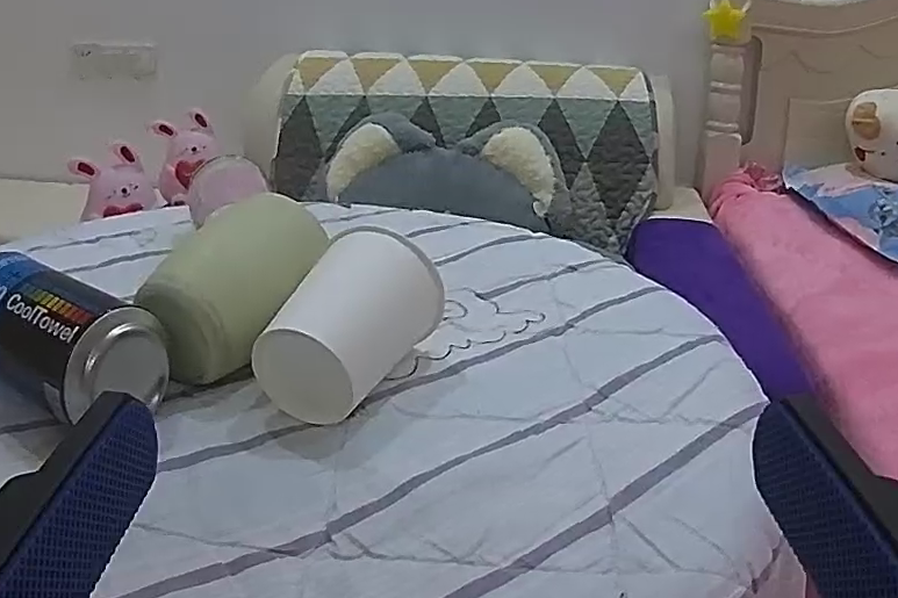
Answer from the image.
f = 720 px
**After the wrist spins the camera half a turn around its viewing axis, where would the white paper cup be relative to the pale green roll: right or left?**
left

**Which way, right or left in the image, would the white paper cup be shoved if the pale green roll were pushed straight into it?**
right

